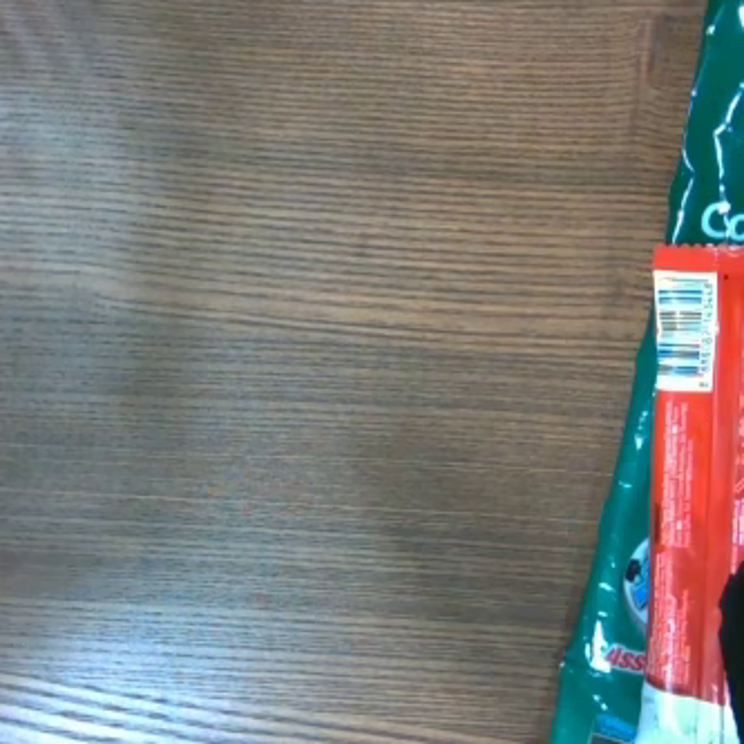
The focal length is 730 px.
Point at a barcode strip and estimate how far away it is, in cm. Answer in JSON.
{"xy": [687, 291], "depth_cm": 19.3}
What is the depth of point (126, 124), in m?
0.223
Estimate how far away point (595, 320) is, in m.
0.214
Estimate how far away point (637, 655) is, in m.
0.204
